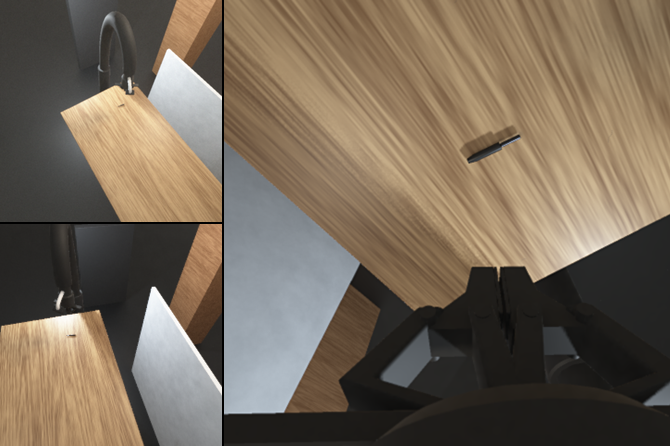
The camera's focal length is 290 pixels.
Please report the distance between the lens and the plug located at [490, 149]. 0.244 m.
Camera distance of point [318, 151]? 0.262 m.
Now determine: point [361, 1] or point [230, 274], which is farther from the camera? Point [230, 274].
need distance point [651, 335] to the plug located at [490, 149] 2.026 m.
